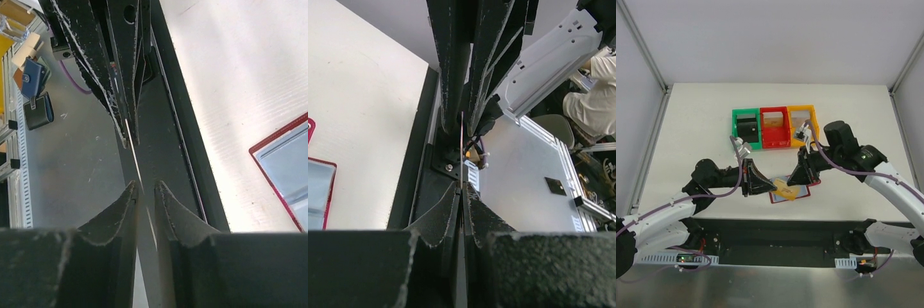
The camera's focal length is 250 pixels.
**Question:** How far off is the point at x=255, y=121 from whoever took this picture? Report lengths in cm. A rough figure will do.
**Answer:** It's 34 centimetres away.

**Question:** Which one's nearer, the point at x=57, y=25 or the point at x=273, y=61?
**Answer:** The point at x=57, y=25 is closer to the camera.

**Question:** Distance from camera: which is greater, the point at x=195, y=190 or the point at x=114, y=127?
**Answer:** Probably the point at x=114, y=127.

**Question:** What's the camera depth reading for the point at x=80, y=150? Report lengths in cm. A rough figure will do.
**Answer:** Depth: 55 centimetres.

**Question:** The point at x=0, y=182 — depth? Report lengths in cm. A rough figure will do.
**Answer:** It's about 76 centimetres away.

